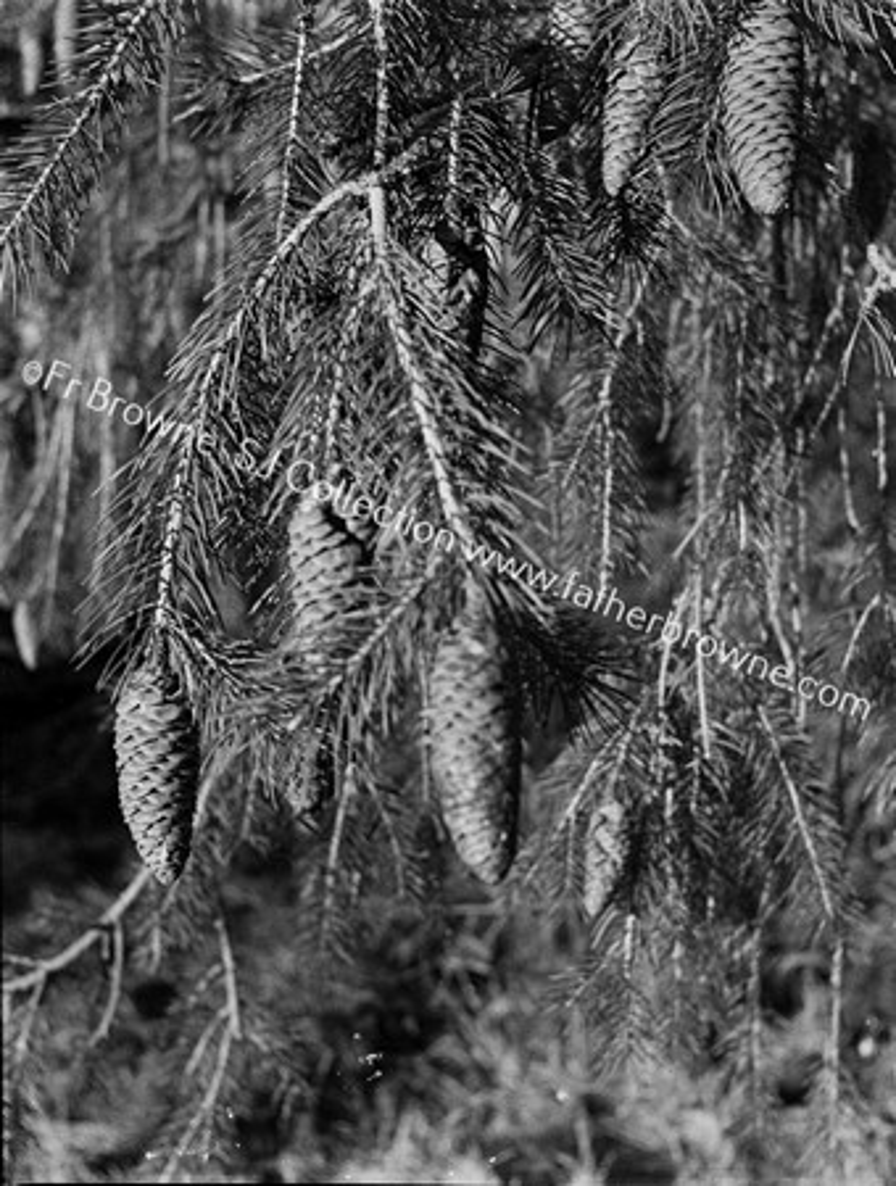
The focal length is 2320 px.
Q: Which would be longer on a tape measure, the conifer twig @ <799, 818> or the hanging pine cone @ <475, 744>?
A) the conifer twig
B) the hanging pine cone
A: A)
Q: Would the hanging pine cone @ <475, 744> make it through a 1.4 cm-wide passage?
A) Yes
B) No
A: B)
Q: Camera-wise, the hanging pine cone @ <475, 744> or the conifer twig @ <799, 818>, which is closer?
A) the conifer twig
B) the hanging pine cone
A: B)
